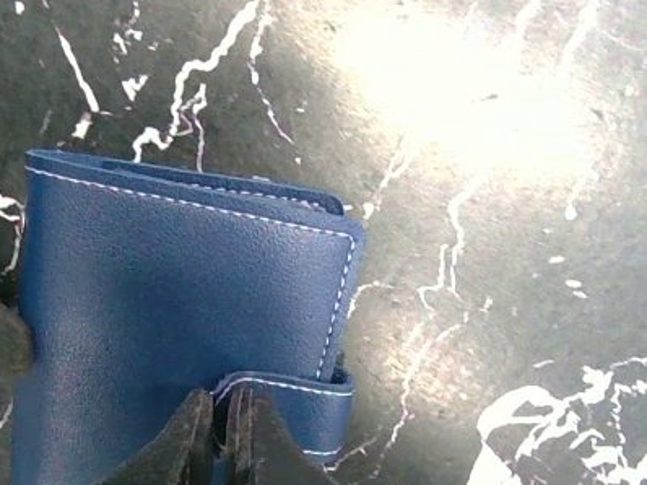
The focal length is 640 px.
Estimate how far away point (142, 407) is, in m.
0.154
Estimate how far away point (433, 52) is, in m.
0.140
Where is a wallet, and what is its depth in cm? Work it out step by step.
Position in the image: (173, 282)
Opposite edges: (29, 330), (339, 346)
Size in the image = √((339 - 29)² + (346 - 330)²) = 310 px
Physical size ≈ 7.2 cm
Depth = focal length × physical size / size in the image = 640 × 7.2 / 310 = 14.9 cm
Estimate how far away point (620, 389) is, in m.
0.165
